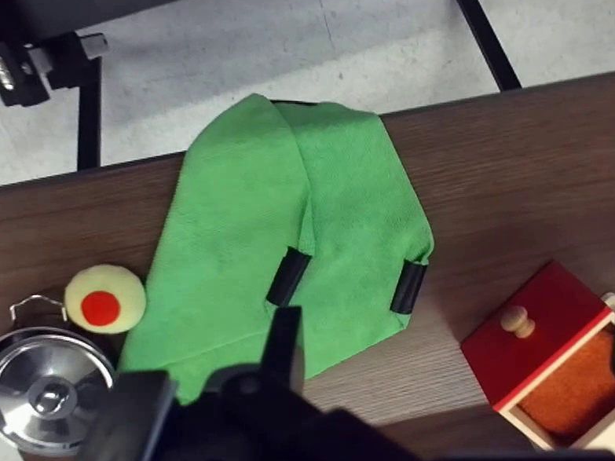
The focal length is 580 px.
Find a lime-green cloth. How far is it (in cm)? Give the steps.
Location: (261, 222)
Endpoints: (165, 222), (393, 296)
Span in pixels = √((393 - 165)² + (296 - 222)²) = 240 px
True span ≈ 19.2 cm
Distance = focal length · true span / span in pixels = 580 · 19.2 / 240 = 46.4 cm
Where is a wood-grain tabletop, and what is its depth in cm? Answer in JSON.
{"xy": [569, 158], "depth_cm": 46.3}
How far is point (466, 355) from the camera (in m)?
0.502
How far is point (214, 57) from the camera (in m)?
1.038
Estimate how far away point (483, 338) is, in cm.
49.6
